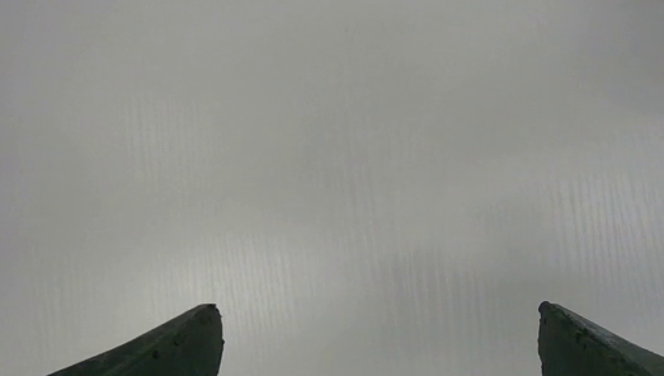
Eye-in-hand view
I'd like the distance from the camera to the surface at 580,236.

26cm

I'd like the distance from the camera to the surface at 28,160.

36cm

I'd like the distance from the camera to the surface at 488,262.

27cm

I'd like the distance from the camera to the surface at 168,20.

34cm

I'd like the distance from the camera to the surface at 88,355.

34cm

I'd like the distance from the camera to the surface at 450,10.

29cm

